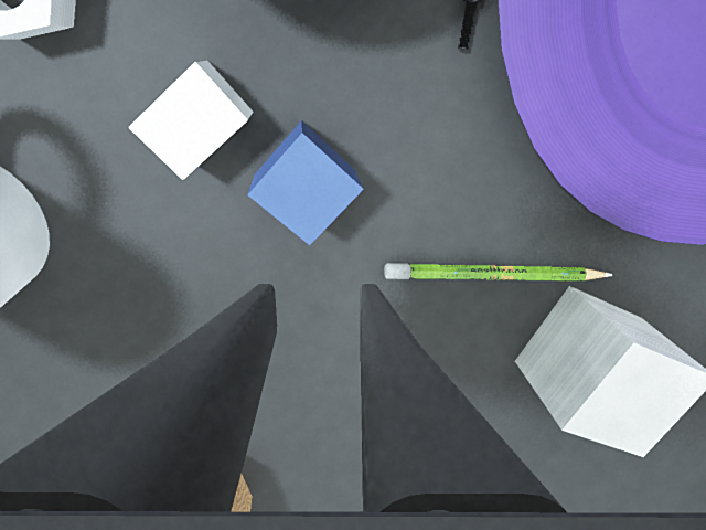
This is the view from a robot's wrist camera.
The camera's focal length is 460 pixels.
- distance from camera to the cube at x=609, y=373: 22.0 cm
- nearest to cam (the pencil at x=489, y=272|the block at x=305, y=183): the block
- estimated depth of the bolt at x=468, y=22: 19.6 cm
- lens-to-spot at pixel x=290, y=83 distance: 20.4 cm
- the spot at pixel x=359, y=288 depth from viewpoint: 25.1 cm
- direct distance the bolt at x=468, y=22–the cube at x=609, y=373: 17.2 cm
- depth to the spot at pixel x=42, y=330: 24.2 cm
